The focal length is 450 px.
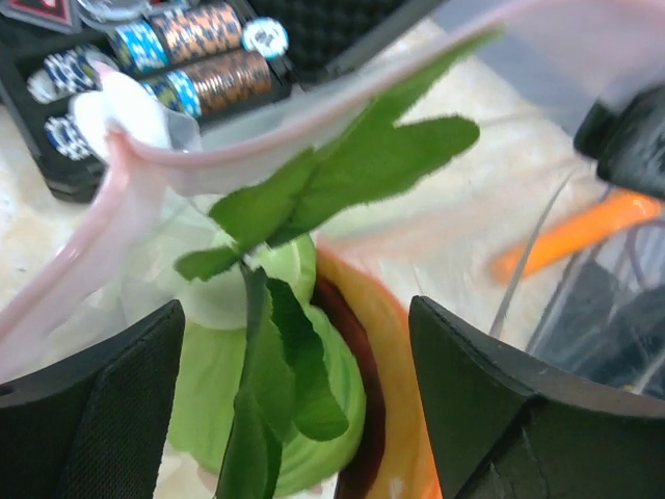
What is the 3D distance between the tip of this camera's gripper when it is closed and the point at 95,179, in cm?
23.9

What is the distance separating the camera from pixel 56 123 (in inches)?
12.05

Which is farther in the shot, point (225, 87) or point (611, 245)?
point (611, 245)

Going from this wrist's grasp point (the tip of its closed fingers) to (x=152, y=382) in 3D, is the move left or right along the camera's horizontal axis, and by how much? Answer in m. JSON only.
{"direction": "left", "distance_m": 0.034}

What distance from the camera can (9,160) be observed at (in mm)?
335

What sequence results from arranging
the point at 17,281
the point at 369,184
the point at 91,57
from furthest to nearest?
the point at 91,57 → the point at 17,281 → the point at 369,184

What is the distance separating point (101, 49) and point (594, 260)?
512mm

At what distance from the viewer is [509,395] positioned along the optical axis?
0.081 metres

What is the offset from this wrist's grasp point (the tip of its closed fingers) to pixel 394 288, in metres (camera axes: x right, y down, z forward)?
(0.066, 0.016, 0.260)

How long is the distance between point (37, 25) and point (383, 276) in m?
0.355

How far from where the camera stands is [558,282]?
0.474m

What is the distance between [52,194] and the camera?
312mm

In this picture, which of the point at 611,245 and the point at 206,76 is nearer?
the point at 206,76

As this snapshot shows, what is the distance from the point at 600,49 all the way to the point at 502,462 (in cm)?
7.1

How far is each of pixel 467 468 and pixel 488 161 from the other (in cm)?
45.2

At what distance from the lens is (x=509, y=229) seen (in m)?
0.479

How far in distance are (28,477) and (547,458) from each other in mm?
76

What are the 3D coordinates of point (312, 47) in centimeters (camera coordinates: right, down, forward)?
(-1.9, -18.2, 40.3)

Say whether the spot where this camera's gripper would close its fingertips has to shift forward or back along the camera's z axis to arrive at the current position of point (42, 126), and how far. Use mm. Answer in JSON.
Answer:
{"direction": "forward", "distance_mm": 153}

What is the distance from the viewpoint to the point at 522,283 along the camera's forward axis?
1.506ft

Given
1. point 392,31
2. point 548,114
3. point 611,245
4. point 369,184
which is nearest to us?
point 369,184

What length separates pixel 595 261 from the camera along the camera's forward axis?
0.491 metres

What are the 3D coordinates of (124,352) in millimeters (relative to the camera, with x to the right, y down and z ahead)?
(-45, 22, 94)

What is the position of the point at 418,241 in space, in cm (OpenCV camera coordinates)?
(8.1, -0.7, 43.6)

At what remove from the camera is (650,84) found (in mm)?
66

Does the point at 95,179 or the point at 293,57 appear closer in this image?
the point at 95,179

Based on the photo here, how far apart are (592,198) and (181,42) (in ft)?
1.553
